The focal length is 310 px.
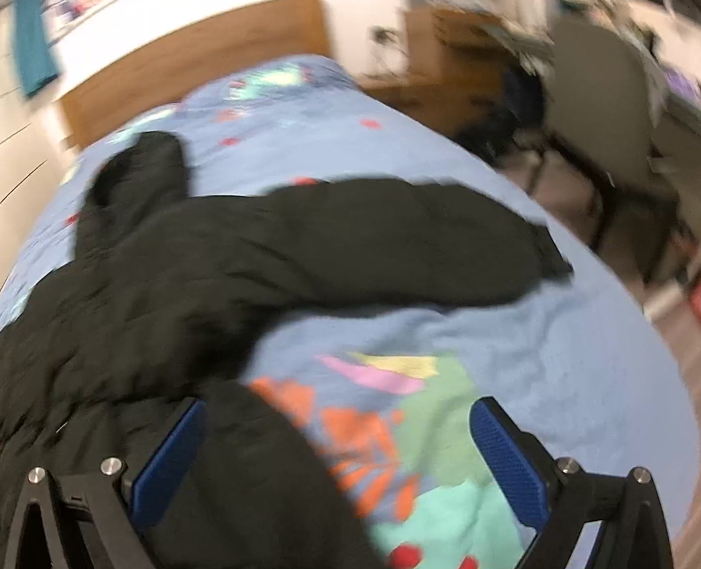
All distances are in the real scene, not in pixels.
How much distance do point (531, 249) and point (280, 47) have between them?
63.24 inches

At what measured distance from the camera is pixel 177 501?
0.471 ft

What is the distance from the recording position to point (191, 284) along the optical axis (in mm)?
257

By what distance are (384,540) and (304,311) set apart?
0.205 meters

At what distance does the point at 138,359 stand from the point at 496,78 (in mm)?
1842

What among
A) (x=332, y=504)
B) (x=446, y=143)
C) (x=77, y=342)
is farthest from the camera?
(x=446, y=143)

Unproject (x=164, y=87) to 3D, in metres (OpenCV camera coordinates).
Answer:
(-0.951, -1.058, 1.178)

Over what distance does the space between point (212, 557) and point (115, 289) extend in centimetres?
35.1

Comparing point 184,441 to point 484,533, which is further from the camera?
point 484,533

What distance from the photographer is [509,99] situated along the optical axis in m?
1.183

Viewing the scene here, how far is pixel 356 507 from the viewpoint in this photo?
5.54 inches

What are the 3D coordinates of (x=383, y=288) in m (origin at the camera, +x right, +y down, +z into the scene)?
(0.029, 0.003, 0.273)

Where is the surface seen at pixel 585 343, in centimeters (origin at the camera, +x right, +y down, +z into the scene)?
(22.0, 5.0, 22.6)

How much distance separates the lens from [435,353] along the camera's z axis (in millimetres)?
240

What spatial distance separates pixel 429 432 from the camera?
0.199 m

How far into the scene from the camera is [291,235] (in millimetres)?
313

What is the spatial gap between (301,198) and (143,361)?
0.245 m

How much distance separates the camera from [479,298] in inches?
10.43

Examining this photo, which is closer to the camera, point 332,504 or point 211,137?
point 332,504

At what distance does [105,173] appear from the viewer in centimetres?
49.4

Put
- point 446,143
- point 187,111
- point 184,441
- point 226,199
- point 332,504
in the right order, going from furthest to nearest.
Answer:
point 187,111
point 446,143
point 226,199
point 332,504
point 184,441

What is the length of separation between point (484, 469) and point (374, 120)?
716 millimetres

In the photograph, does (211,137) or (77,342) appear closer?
(77,342)
